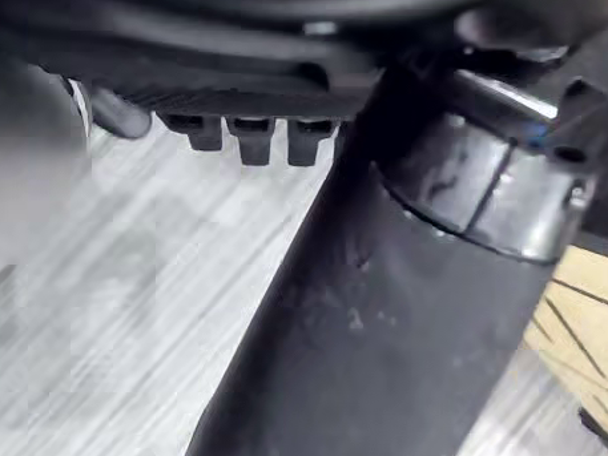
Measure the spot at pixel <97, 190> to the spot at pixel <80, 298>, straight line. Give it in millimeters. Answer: About 182 mm apart.
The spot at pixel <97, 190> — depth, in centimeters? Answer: The spot at pixel <97, 190> sits about 59.8 cm away.
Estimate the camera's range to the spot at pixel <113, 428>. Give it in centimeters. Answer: Depth: 73.0 cm.
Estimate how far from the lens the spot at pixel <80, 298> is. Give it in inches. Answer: 25.2 in or so.
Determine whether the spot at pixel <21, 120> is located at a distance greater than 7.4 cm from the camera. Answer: yes
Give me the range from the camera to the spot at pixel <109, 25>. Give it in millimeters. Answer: I'd estimate 46 mm.
